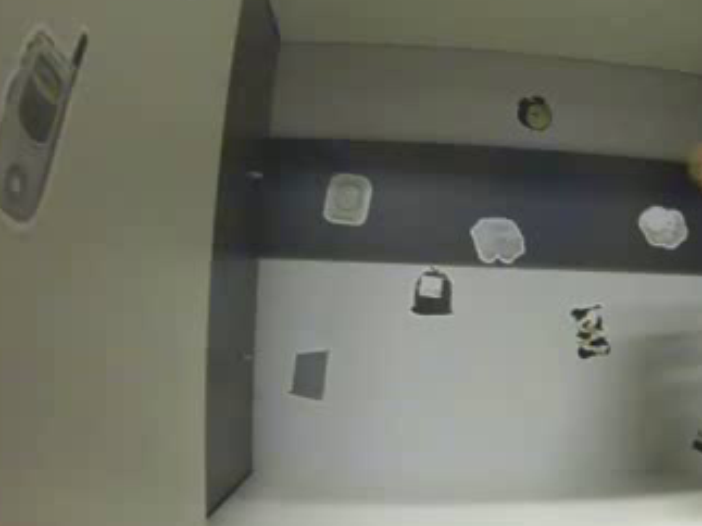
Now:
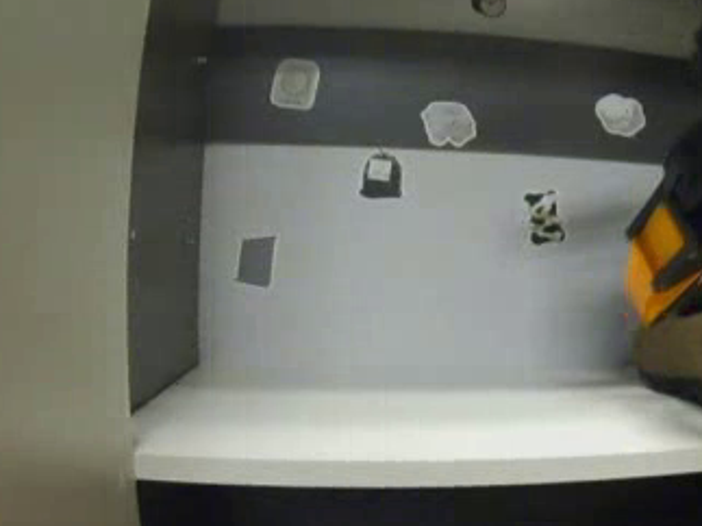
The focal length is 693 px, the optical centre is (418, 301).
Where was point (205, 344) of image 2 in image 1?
[259, 458]
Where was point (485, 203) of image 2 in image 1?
[533, 318]
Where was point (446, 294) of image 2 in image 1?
[494, 404]
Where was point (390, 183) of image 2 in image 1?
[440, 300]
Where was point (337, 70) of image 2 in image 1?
[388, 185]
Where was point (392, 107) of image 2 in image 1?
[441, 223]
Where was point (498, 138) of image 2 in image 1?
[545, 253]
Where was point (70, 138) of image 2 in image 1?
[159, 282]
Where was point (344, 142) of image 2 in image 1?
[396, 258]
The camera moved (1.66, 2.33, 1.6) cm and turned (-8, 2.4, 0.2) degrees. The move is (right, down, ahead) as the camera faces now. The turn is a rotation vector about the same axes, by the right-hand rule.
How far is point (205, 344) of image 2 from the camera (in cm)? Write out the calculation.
In image 1: (259, 458)
Lens distortion: too large to triangulate
Depth by eye ≈ 55.5 cm
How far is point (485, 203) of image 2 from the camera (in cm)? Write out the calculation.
In image 1: (533, 318)
Lens distortion: too large to triangulate
Depth by eye ≈ 57.1 cm
